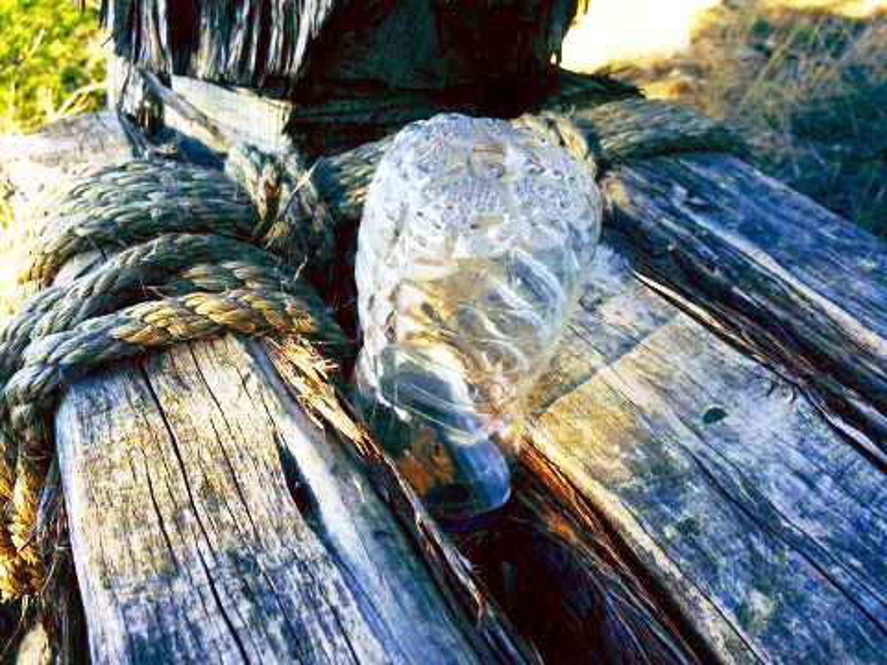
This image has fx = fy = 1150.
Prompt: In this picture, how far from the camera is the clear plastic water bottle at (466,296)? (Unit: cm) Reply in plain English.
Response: The clear plastic water bottle at (466,296) sits 36.0 cm from the camera.

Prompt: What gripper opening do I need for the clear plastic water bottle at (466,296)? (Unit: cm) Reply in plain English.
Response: The true width of the clear plastic water bottle at (466,296) is 6.7 cm.

